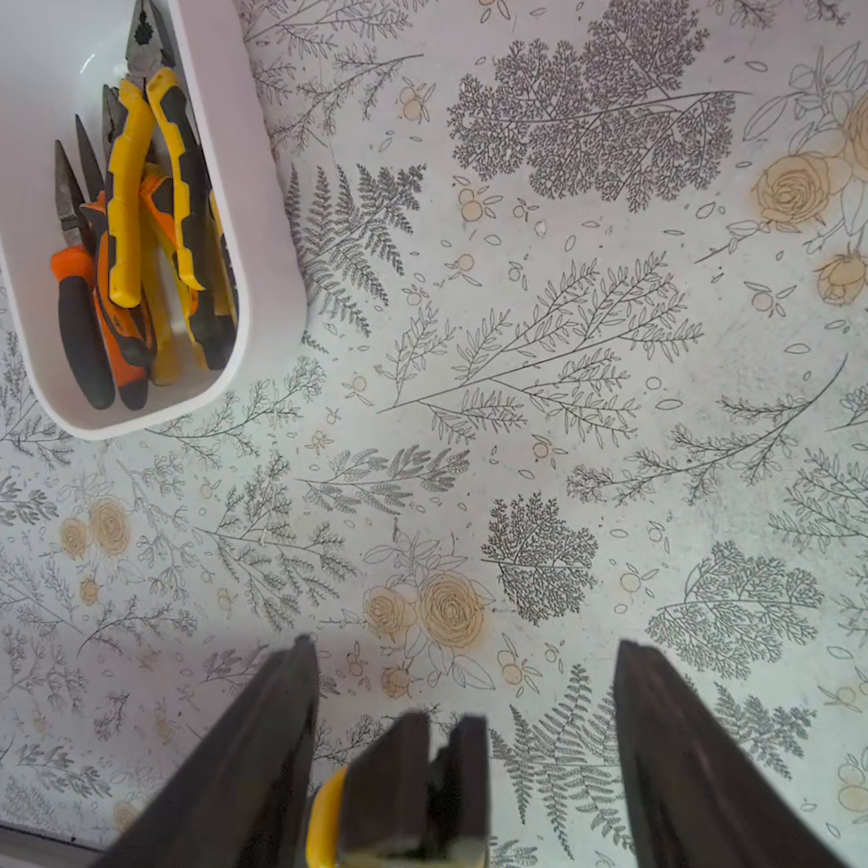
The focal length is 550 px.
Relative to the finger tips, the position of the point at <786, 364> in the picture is higher.
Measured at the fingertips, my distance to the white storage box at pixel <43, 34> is 42 cm.
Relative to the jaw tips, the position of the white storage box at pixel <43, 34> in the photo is higher.
